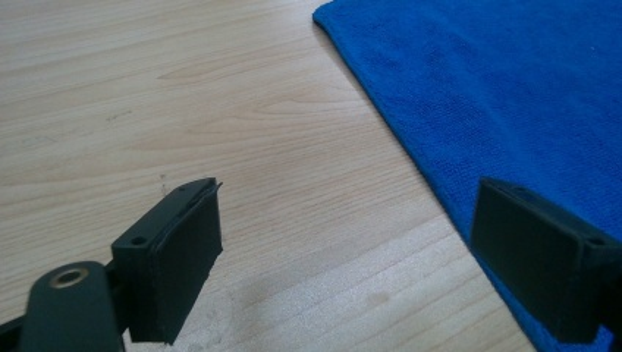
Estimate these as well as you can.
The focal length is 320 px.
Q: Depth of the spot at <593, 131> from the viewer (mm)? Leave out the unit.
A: 182
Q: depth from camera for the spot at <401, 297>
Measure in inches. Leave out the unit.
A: 5.2
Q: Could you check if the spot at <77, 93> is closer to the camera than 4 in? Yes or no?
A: No
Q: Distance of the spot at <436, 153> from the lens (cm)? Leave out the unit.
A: 17.3
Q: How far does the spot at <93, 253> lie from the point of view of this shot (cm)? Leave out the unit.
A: 14.0
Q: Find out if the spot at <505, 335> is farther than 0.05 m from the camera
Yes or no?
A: Yes
